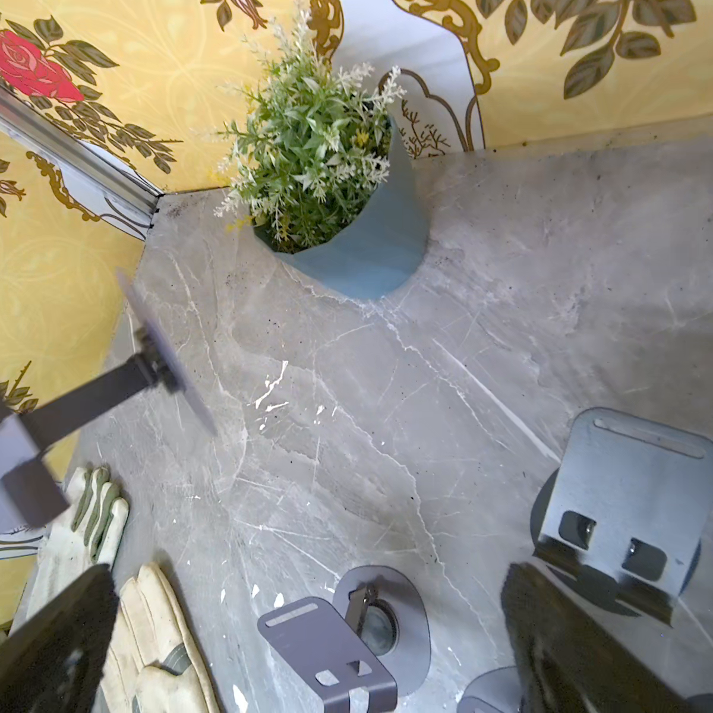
How big a vertical shift, in the tool frame, aims the gripper at the round base disc at (406, 662)?

23.8 centimeters down

If we only count the gripper's forward direction, how far is the round base disc at (406, 662) from the fingertips?

about 11.4 centimeters

Checking alignment with the round base disc at (406, 662): does the arm go left or right?

right

